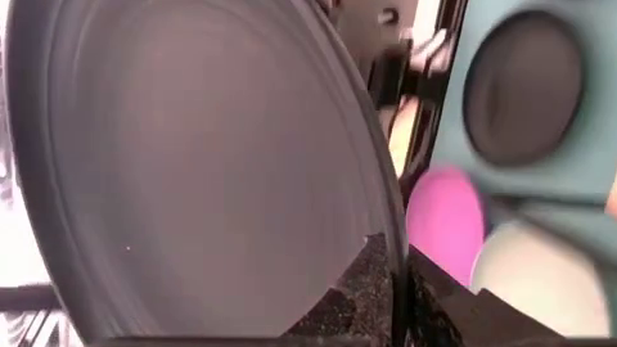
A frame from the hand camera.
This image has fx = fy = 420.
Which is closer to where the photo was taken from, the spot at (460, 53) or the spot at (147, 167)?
the spot at (147, 167)
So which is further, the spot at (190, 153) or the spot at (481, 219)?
the spot at (481, 219)
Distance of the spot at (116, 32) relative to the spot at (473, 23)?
537 millimeters
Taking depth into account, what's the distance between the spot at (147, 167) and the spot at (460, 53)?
545 millimeters
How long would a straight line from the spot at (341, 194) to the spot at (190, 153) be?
68 millimeters
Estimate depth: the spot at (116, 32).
167 millimeters
